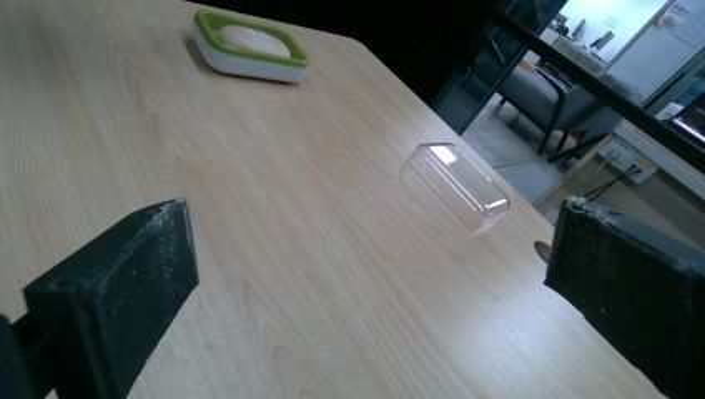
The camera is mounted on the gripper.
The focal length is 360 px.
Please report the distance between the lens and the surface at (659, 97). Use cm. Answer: 307.7 cm
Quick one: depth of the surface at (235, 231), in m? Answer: 0.268 m
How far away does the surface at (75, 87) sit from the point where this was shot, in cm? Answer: 30.3 cm
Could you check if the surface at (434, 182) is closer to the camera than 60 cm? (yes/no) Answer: Yes
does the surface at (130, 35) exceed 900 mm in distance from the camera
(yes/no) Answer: No
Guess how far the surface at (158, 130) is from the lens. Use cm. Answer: 31.0 cm
